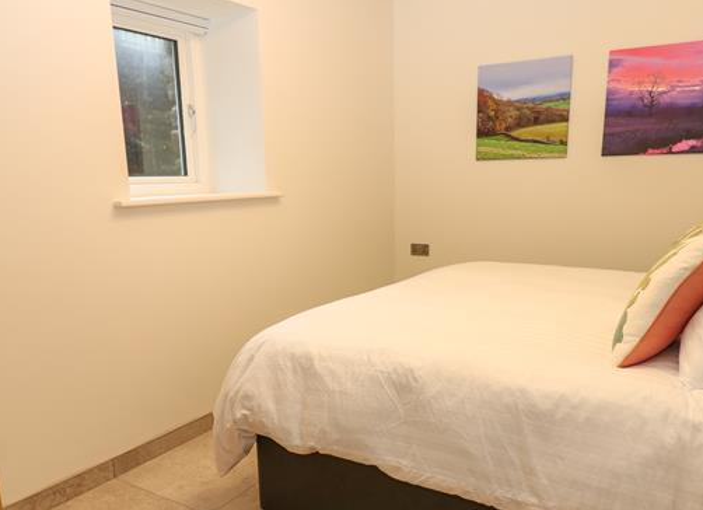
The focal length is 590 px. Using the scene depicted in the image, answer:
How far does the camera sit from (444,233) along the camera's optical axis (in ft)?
13.0

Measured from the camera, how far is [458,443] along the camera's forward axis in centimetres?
145

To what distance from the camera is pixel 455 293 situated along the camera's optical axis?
2.37m

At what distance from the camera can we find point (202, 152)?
3074mm

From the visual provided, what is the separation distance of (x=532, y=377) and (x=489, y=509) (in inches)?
15.3

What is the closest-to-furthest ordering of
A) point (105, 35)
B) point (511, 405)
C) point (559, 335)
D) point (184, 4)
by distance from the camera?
point (511, 405)
point (559, 335)
point (105, 35)
point (184, 4)

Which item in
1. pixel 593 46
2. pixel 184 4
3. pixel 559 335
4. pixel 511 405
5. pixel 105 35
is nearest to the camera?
pixel 511 405

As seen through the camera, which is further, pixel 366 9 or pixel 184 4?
pixel 366 9

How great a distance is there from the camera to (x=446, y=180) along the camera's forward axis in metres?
3.93

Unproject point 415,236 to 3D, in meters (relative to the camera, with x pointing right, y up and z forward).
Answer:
(0.44, 0.12, 4.08)

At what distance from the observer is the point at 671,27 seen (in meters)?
3.18

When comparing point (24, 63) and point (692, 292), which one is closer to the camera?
point (692, 292)

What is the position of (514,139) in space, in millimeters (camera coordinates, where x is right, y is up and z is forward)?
(985, 684, 3648)

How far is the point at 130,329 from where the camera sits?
237 cm

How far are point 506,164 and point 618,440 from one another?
265 centimetres

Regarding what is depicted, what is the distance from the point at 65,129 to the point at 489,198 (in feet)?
8.21

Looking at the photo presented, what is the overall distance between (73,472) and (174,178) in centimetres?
144

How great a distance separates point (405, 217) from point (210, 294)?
1.76 meters

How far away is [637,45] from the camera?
3.27 metres

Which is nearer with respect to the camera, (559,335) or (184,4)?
(559,335)

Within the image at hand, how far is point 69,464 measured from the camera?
84.9 inches

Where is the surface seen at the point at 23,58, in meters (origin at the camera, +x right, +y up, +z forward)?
(-1.07, 0.63, 2.00)

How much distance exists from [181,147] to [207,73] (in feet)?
1.32
